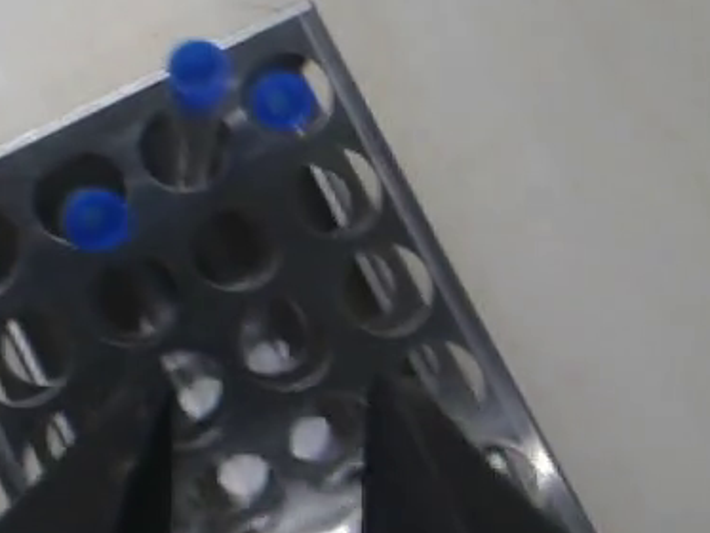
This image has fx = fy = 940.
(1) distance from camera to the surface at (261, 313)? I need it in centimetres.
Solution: I'd say 20.9 centimetres.
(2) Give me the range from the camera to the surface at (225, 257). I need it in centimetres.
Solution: Looks like 20.9 centimetres.
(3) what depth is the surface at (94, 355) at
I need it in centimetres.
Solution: About 19.9 centimetres.
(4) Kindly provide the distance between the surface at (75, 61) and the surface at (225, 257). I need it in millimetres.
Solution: Estimated: 114 millimetres.
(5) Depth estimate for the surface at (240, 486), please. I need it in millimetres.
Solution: The camera is 210 millimetres from the surface at (240, 486).
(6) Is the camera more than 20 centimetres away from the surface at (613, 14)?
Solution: yes
